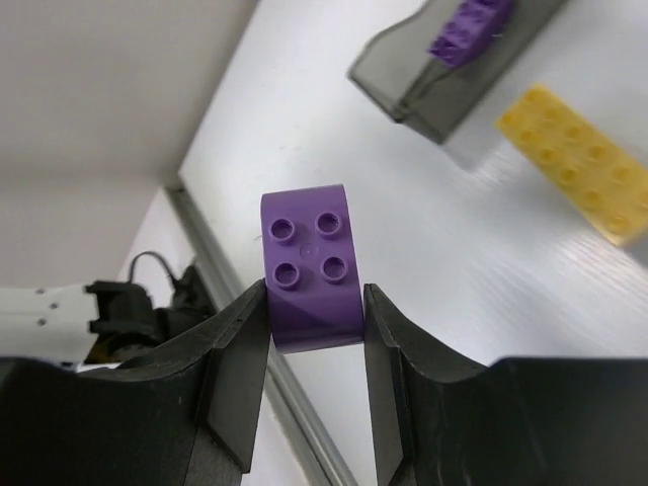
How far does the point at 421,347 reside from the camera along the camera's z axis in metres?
0.086

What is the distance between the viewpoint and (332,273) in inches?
5.34

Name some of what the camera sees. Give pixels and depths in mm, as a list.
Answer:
- grey bin (446, 76): 333 mm
- yellow brick (583, 162): 195 mm
- purple brick (467, 24): 298 mm

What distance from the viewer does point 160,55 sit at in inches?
21.92

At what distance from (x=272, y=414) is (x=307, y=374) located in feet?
0.212

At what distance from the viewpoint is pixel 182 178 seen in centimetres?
65.0

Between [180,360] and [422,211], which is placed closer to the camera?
[180,360]

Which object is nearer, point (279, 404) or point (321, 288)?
point (321, 288)

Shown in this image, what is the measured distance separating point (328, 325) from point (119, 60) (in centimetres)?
56.6

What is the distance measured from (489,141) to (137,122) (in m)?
0.519

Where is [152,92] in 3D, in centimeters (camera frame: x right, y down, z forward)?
(-26.7, -21.8, 58.2)

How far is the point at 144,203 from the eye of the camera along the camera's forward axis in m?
0.685

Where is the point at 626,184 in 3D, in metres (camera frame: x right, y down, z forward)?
(0.135, -0.025, 0.180)

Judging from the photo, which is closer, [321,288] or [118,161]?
[321,288]

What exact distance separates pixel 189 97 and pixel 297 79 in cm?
22.8

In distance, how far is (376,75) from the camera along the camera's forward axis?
1.068 ft

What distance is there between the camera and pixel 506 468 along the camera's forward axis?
0.112 feet

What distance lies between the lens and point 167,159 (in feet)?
2.156
